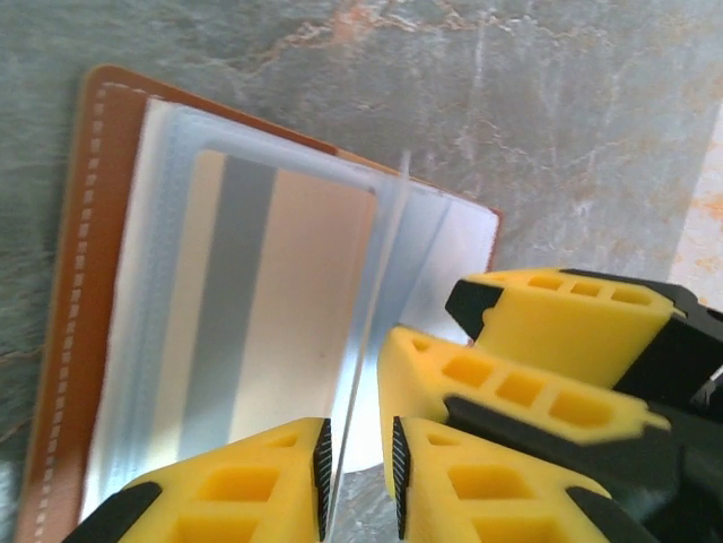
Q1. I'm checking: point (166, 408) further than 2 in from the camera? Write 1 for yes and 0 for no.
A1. 1

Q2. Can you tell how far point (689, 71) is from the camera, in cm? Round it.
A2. 36 cm

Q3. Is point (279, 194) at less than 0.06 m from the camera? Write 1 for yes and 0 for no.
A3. 0

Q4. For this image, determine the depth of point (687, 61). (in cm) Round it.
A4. 35 cm

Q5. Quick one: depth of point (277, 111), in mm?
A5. 106 mm

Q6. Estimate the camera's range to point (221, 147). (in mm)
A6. 96 mm

